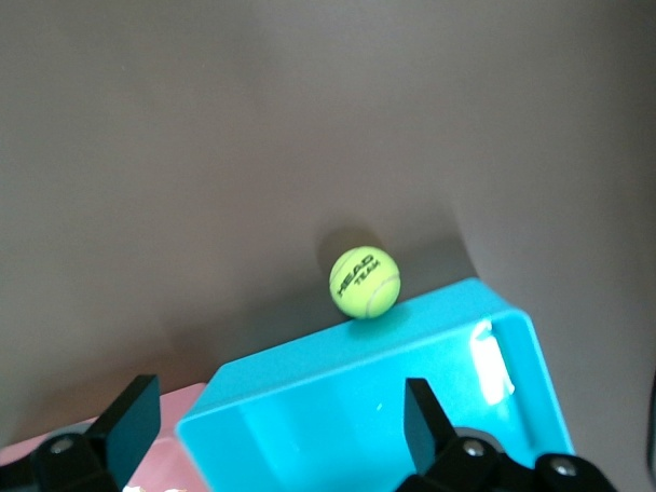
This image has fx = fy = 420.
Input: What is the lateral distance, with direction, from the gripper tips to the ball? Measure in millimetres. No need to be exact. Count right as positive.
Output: 59
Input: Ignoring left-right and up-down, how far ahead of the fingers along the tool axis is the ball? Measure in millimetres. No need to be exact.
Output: 211
